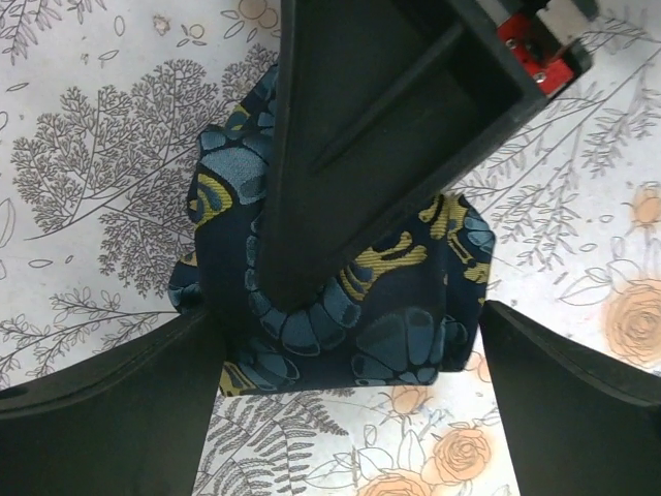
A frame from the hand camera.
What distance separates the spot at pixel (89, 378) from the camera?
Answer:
86 millimetres
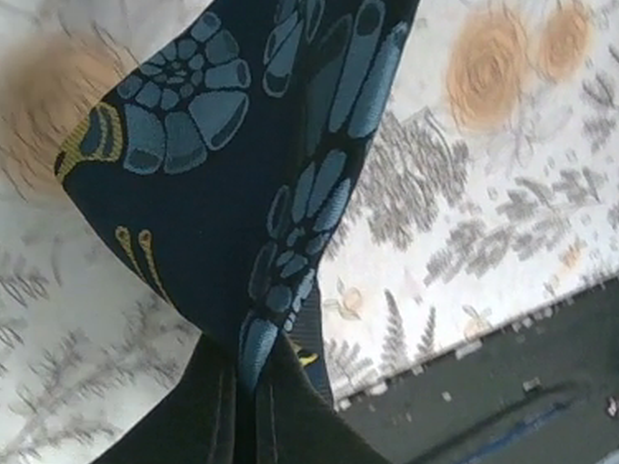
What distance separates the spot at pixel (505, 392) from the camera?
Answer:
323 millimetres
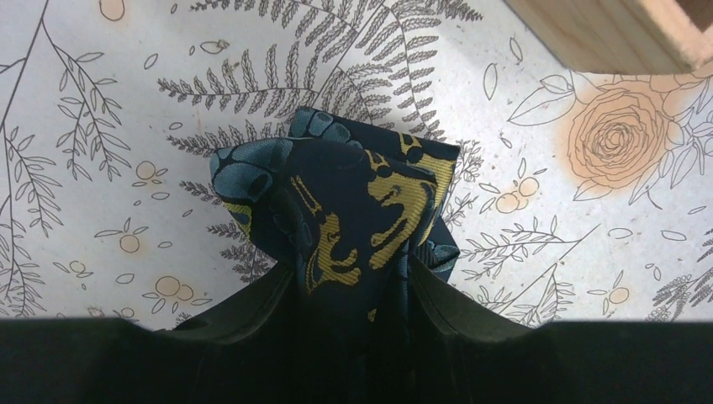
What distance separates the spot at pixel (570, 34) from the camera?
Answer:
108 millimetres
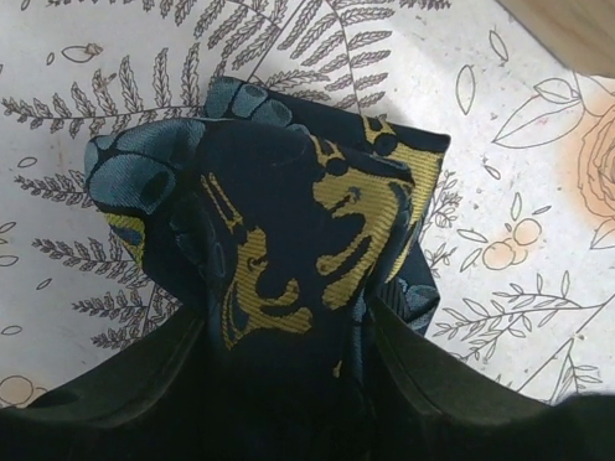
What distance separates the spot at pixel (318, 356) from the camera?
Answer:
98 millimetres
